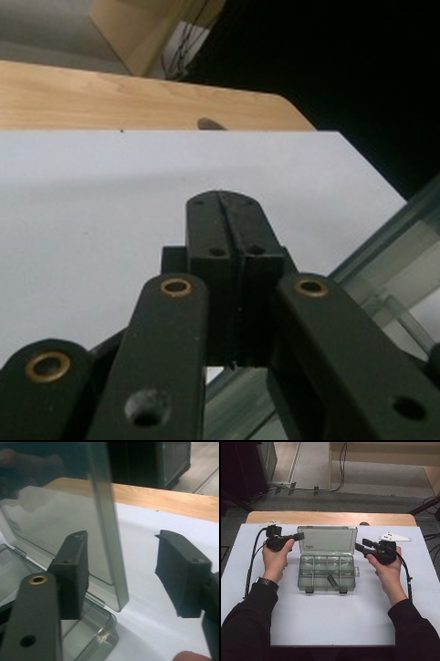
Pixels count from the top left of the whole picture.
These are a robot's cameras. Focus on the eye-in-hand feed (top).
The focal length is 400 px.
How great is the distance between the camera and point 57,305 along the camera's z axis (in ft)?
0.55

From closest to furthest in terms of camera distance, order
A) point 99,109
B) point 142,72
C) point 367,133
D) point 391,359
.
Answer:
point 391,359, point 99,109, point 367,133, point 142,72

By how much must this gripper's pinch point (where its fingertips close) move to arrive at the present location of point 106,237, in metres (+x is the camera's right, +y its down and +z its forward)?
(-0.059, 0.007, 0.099)

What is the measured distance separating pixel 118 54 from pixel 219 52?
713 millimetres

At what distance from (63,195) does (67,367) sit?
171 millimetres

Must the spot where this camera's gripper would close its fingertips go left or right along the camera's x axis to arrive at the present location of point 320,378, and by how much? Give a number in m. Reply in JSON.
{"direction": "right", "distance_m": 0.016}

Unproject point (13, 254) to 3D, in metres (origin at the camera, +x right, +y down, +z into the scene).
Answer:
(-0.094, 0.015, 0.172)

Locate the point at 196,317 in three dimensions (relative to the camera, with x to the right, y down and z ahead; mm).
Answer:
(-4, 16, 66)

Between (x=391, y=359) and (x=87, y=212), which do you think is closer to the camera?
(x=391, y=359)

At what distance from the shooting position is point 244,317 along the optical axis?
8.5cm

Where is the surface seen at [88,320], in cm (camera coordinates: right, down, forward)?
(-5.9, 4.5, 17.3)

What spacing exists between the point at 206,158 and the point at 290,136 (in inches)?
6.84

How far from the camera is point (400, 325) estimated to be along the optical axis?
26.2cm

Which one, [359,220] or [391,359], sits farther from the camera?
[359,220]

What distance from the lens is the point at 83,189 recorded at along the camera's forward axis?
0.22m

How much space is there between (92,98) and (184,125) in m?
0.10

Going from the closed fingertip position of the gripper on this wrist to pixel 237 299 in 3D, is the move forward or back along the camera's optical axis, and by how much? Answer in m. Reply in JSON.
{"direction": "back", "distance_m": 0.029}

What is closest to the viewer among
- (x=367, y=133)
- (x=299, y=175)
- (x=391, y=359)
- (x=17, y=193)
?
(x=391, y=359)

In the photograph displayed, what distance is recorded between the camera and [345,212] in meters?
0.42

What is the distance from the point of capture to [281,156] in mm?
418

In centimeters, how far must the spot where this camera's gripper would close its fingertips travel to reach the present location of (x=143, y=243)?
12.0

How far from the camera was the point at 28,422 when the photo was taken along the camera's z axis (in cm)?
4.8

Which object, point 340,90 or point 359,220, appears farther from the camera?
point 340,90

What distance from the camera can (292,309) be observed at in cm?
7.0

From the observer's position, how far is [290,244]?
0.32 m

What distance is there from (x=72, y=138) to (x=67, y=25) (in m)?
1.89
